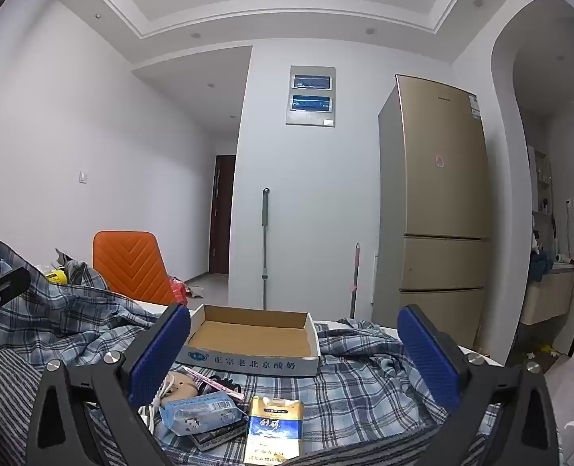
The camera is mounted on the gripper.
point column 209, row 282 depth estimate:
145.6 inches
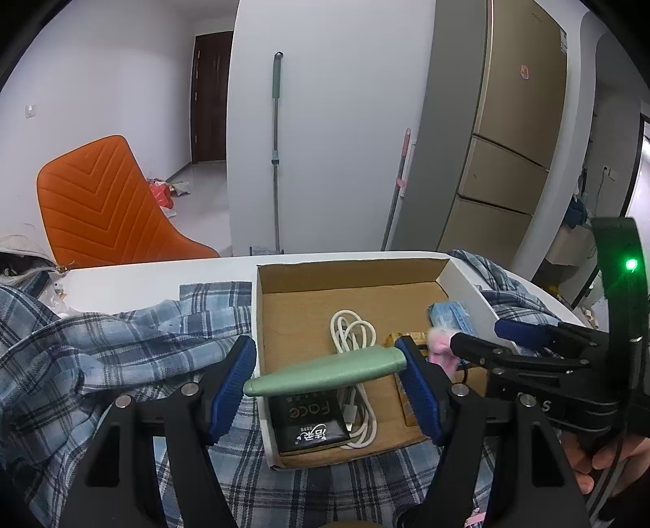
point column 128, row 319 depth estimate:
7.9 inches
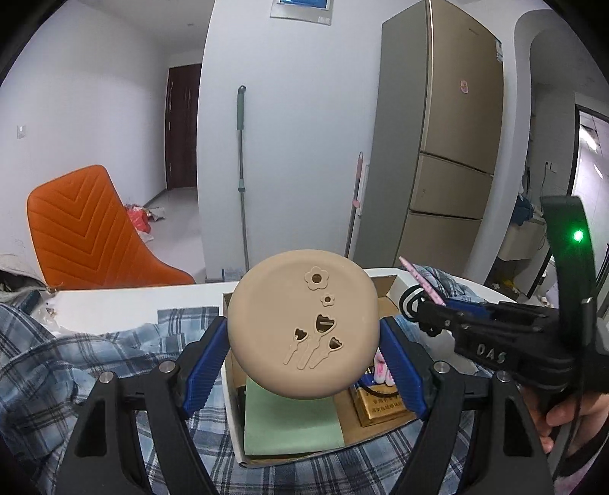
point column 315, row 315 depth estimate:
4.4 inches
